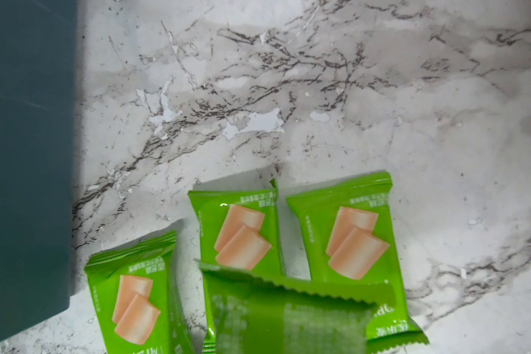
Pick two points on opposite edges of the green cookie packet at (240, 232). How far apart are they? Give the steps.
True span ≈ 4.0 cm
Edges: (199, 236), (278, 230)
Span in the image = √((278 - 199)² + (236 - 230)²) = 79 px
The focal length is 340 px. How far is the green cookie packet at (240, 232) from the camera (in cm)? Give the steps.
Distance from the camera = focal length × true span / span in the image = 340 × 4.0 / 79 = 17.2 cm
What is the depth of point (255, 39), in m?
0.18
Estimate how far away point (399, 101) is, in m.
0.18
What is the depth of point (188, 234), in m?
0.18
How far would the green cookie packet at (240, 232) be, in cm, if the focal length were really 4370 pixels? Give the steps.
Distance from the camera = focal length × true span / span in the image = 4370 × 4.0 / 79 = 221.3 cm
